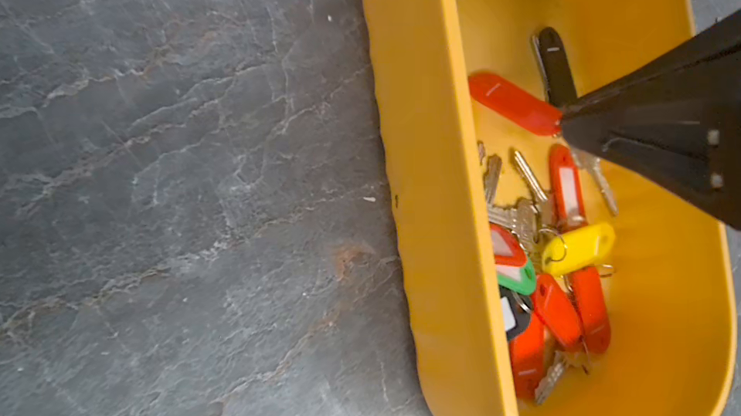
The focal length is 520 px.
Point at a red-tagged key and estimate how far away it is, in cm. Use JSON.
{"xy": [588, 294], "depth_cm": 28.0}
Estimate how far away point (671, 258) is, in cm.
26.9
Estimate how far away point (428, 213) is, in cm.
19.1
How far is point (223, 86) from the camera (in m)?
0.19
